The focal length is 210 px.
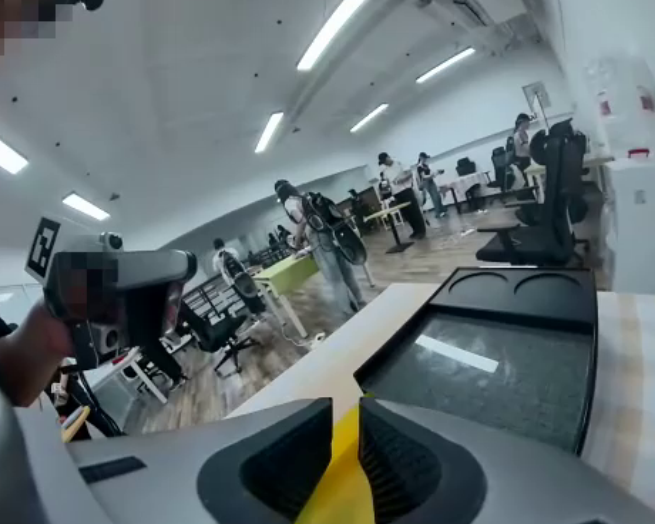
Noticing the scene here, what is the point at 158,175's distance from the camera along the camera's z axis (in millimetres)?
3849

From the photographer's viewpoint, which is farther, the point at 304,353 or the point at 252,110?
the point at 252,110

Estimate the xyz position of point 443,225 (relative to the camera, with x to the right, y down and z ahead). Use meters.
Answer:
(2.284, -0.773, 3.976)

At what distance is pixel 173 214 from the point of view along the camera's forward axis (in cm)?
418.3

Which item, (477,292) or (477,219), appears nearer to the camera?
(477,292)

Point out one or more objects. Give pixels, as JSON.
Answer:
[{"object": "yellow packet", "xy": [341, 507]}]

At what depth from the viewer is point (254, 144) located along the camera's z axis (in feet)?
15.66

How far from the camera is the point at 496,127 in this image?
364.5 cm

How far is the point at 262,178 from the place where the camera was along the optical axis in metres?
5.03

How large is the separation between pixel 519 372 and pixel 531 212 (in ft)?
5.79

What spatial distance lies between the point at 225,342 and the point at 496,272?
253.3 cm

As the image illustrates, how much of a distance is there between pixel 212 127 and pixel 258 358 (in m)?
4.20

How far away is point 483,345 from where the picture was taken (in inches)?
7.06

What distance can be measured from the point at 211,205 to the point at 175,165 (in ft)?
3.79

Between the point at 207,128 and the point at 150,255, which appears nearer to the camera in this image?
the point at 150,255

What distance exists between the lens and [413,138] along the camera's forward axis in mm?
5202

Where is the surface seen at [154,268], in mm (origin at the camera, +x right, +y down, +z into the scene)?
(-146, 1, 158)

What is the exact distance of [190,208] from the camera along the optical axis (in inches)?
171.24
